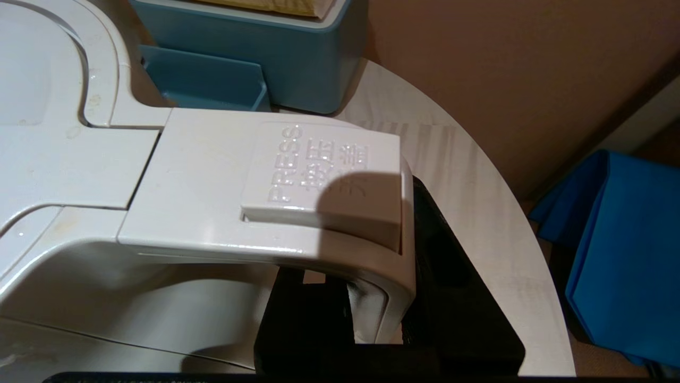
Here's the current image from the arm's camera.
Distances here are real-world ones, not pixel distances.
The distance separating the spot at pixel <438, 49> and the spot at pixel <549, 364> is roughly 33 centimetres.
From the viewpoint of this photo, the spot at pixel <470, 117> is 49 centimetres away.
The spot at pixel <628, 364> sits 47 centimetres from the camera.
